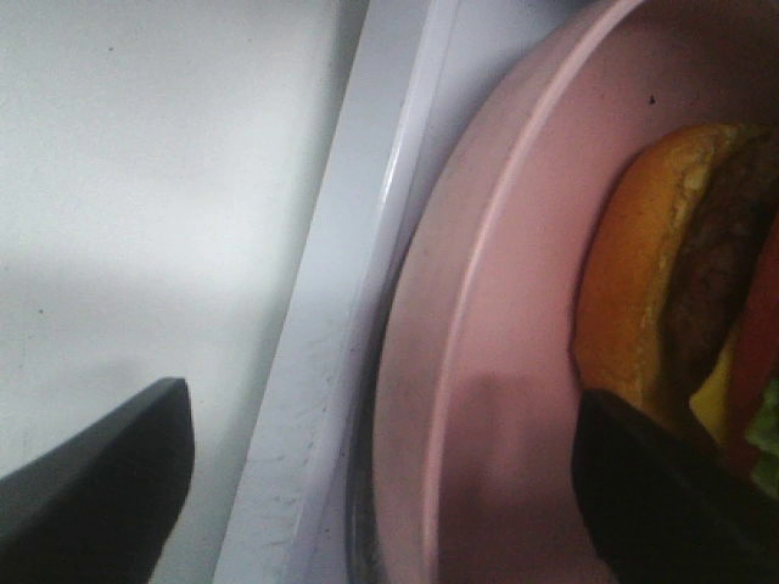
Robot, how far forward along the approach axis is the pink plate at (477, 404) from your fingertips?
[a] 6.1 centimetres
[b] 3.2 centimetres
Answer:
b
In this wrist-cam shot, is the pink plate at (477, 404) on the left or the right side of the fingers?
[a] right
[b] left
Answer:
a
